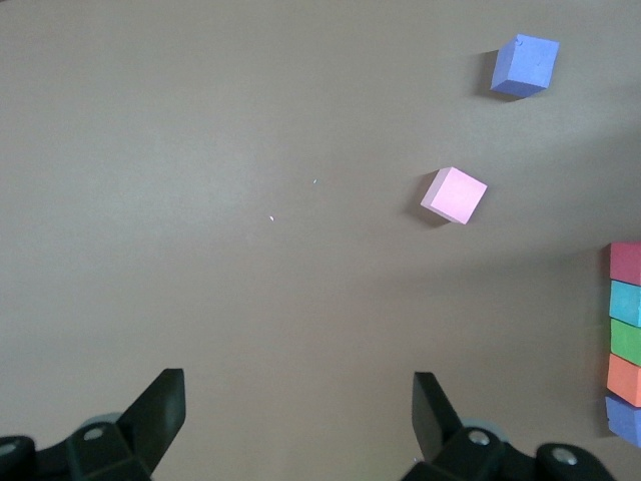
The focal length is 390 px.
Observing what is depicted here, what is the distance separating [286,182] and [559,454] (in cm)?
54.8

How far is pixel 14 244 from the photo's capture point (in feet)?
2.03

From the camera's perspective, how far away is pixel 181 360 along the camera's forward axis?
644 millimetres

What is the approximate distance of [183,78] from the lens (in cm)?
59.1

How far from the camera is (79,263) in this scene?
62.3 centimetres

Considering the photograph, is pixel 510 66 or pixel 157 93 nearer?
pixel 510 66

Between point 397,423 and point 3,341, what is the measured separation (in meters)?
0.67

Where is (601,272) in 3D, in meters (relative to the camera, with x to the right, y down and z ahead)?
(0.456, 0.045, 0.631)

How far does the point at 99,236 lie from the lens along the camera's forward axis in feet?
2.03

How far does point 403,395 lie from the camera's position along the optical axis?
0.65 meters

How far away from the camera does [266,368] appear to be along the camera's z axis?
2.122 feet

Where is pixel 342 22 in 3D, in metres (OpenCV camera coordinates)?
(0.028, -0.336, 0.583)

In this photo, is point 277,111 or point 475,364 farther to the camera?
point 475,364

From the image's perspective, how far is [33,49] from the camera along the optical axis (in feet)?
1.92

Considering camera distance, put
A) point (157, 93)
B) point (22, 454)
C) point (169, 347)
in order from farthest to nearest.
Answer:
point (169, 347) > point (157, 93) > point (22, 454)

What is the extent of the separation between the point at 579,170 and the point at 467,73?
0.777 ft

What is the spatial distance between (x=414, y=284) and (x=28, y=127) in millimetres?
654
